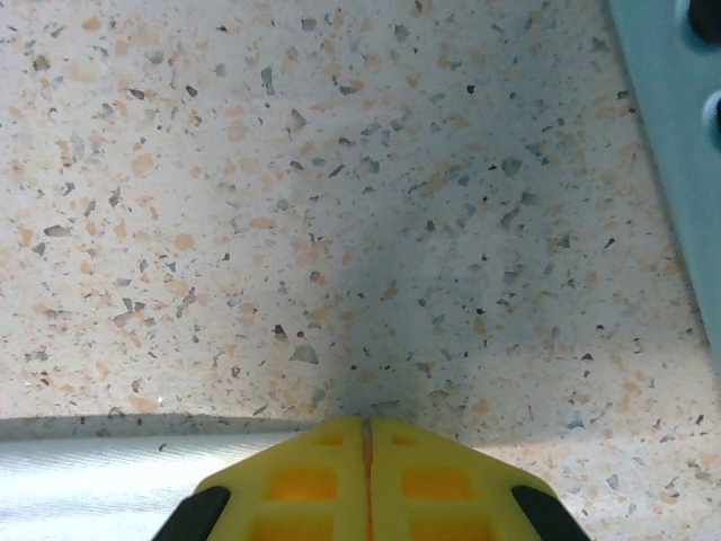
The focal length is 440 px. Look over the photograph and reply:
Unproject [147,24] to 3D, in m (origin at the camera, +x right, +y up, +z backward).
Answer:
(-0.038, 0.044, -0.077)

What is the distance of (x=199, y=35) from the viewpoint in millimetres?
78

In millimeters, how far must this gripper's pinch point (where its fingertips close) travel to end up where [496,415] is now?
28

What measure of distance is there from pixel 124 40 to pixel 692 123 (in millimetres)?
95

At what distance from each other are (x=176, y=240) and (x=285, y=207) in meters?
0.022

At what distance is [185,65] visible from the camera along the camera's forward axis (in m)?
0.079

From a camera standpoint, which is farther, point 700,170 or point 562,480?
point 562,480

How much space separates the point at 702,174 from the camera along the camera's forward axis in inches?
2.71

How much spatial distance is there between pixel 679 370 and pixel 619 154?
0.047 meters

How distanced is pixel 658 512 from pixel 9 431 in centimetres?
14.4

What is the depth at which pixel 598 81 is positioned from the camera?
80 mm

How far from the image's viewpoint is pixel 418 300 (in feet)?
0.289

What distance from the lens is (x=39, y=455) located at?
95 mm

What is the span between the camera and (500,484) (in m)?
0.064

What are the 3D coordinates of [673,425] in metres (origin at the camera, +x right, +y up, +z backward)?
(0.067, -0.033, -0.094)

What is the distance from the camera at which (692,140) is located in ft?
0.223

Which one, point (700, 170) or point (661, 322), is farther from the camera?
point (661, 322)

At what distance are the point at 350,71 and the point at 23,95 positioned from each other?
0.196 feet

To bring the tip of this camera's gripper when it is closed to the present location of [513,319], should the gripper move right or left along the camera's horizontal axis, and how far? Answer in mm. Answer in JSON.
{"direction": "right", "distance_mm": 29}

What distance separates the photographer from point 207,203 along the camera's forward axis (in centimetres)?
8.4

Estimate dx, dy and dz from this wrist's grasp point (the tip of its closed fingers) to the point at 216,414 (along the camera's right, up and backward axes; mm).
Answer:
(-32, 5, 0)

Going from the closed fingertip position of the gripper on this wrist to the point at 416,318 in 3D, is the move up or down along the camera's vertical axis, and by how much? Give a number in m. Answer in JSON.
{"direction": "up", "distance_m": 0.026}

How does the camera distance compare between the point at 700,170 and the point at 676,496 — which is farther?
the point at 676,496

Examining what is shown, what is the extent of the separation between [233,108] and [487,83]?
0.152ft

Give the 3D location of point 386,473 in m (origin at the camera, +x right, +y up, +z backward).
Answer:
(0.004, -0.031, -0.068)
